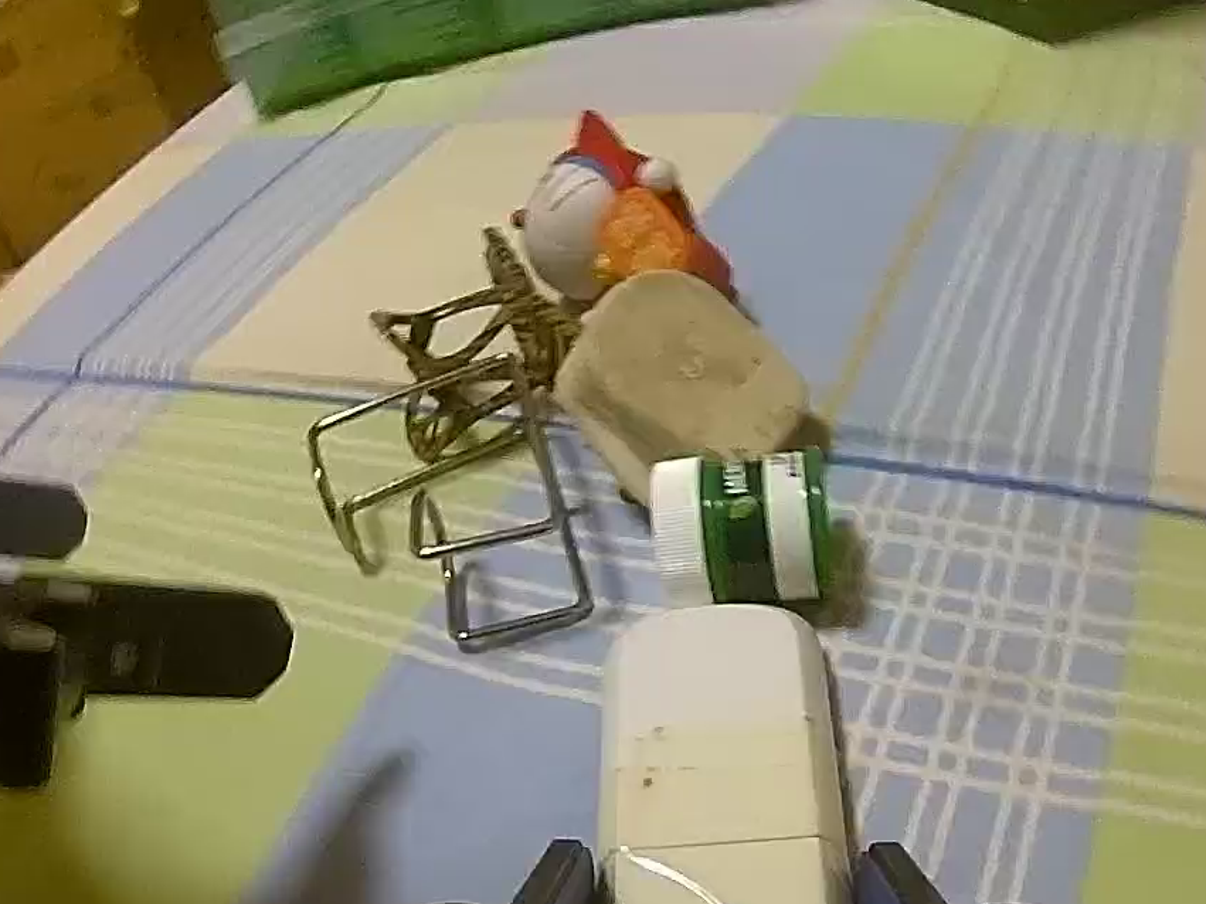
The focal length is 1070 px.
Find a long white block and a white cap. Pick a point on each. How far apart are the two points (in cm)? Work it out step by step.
Long white block: pixel (723, 768), depth ≈ 15.1 cm
White cap: pixel (678, 532), depth ≈ 19.2 cm
Difference across the image ≈ 3.8 cm
Depth difference = 19.2 - 15.1 = 4.1 cm
Distance = sqrt(difference across the image^2 + depth difference^2) = sqrt(3.8^2 + 4.1^2) = 5.6 cm
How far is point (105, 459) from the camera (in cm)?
29.2
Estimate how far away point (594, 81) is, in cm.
40.5
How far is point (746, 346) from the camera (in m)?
0.226
